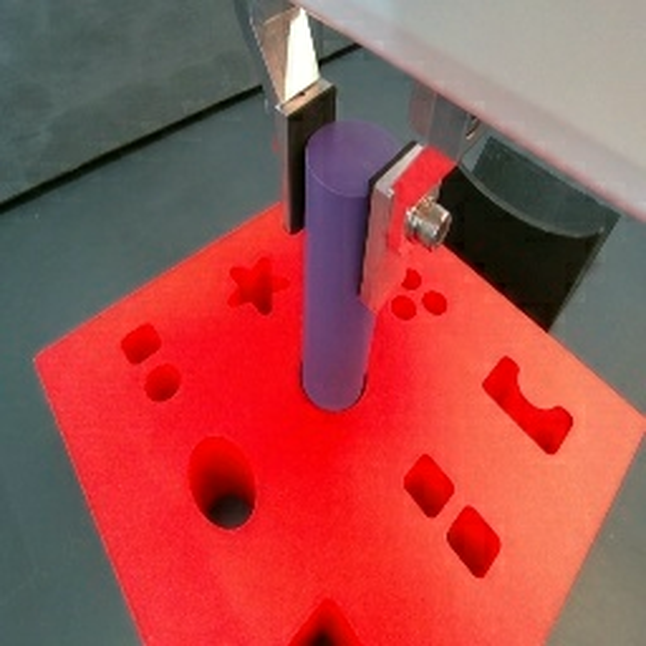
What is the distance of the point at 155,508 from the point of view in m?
0.167

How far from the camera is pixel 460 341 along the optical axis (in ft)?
0.714

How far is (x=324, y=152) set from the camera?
127mm

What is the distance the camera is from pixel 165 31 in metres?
0.416

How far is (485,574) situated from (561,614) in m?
0.074

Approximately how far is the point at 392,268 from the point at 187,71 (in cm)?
39.4

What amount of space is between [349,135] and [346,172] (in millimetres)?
15

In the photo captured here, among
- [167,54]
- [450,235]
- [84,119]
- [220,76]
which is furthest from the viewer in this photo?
[220,76]

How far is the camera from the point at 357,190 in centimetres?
11.9

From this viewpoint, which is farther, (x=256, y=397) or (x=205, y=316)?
(x=205, y=316)

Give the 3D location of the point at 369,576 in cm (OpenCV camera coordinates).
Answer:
(2.1, 7.5, 15.6)

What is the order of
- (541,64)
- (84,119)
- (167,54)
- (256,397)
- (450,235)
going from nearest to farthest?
1. (541,64)
2. (256,397)
3. (450,235)
4. (84,119)
5. (167,54)

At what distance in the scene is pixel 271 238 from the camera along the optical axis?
25.7 centimetres

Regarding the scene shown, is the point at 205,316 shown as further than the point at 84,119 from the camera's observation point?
No

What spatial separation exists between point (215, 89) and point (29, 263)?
9.51 inches

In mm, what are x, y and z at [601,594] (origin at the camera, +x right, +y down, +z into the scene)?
(147, 104, 201)

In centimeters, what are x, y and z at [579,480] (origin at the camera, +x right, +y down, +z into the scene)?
(12.1, 5.3, 17.9)

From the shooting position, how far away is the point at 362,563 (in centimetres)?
15.8

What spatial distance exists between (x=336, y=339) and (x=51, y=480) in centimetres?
18.2

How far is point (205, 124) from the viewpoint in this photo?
435 millimetres

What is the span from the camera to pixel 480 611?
0.151 m

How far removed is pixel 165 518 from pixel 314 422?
72 millimetres

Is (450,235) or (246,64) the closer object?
(450,235)
